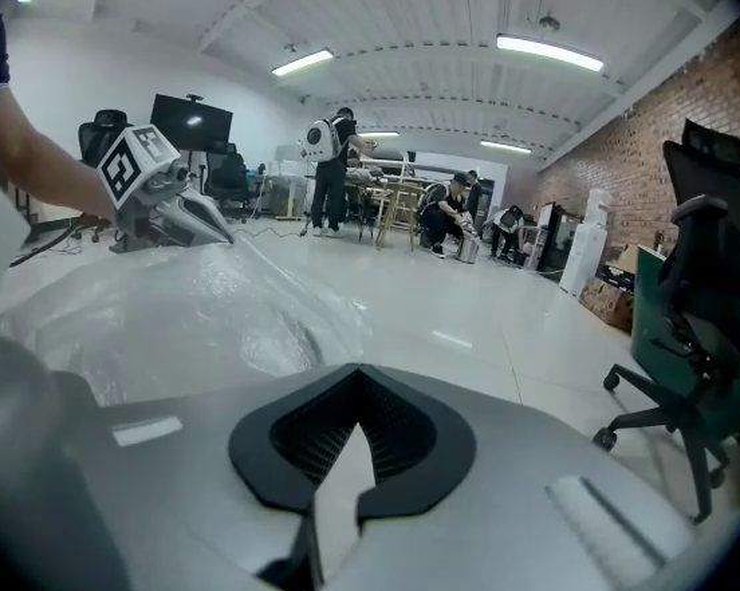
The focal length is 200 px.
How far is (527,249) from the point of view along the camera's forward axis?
3.207 m

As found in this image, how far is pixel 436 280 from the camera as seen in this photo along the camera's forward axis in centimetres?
140.1

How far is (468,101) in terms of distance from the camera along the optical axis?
2589mm

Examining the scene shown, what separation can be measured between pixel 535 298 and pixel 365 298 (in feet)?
4.939

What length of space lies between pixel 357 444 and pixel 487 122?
18.058 ft

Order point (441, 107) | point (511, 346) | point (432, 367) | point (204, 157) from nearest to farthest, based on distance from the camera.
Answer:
point (432, 367)
point (511, 346)
point (204, 157)
point (441, 107)

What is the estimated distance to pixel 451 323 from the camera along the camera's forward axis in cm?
84.8

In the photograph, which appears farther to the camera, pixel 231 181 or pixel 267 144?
pixel 267 144

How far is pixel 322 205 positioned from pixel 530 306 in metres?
2.216

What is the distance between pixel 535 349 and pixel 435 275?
0.920 metres

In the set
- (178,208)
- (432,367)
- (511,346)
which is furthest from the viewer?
(511,346)

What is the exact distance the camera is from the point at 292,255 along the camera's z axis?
137.3 cm

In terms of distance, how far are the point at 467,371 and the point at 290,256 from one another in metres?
1.235

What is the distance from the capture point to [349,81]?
2.574 metres

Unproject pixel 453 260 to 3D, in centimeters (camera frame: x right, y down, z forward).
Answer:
(101.3, -40.5, 231.7)

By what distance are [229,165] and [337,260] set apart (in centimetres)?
257.9

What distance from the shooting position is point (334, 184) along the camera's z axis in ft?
6.502

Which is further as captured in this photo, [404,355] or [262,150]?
[262,150]

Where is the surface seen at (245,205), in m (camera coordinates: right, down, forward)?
(-2.202, -1.544, 2.992)

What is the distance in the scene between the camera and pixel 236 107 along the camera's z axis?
7.186 feet

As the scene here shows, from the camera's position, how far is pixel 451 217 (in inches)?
88.47

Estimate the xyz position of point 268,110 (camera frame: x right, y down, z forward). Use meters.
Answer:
(-1.990, -3.571, 2.710)

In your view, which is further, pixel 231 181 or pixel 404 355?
pixel 231 181
